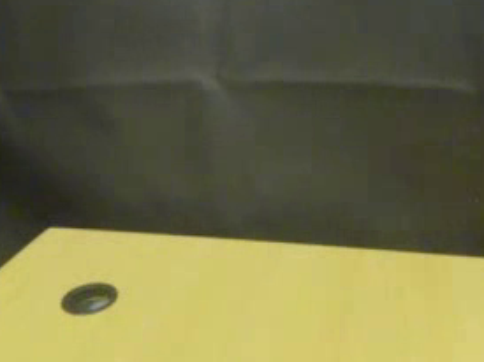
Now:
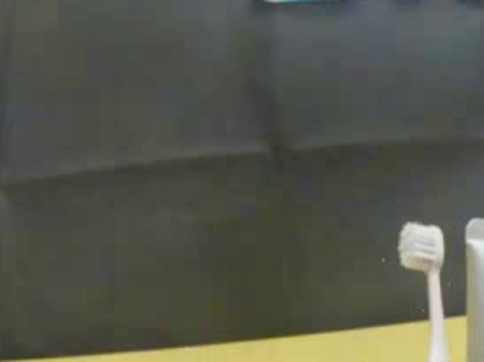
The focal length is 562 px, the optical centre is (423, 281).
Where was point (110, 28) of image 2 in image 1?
out of view
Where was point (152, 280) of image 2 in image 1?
[346, 192]
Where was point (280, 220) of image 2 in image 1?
[473, 158]
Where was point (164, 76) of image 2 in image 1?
[386, 12]
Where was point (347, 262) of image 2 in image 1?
out of view
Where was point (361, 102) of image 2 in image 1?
out of view
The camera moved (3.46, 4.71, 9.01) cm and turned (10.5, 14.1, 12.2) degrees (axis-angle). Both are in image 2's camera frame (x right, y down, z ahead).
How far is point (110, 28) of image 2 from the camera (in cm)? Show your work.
In image 1: out of view, so can't triangulate
Depth by eye ~ 59.5 cm
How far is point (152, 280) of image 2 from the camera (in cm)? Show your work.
In image 1: (346, 192)
Lens distortion: too large to triangulate
Depth by eye ~ 68.4 cm
